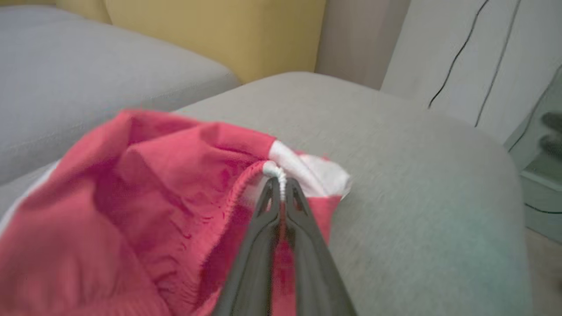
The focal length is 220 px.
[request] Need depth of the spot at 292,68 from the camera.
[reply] 0.710 m
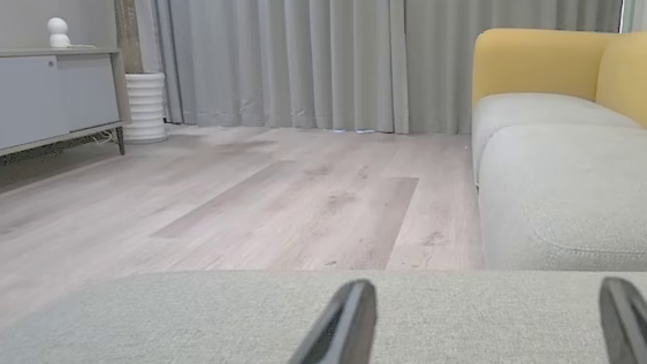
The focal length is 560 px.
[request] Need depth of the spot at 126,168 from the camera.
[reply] 2.818 m
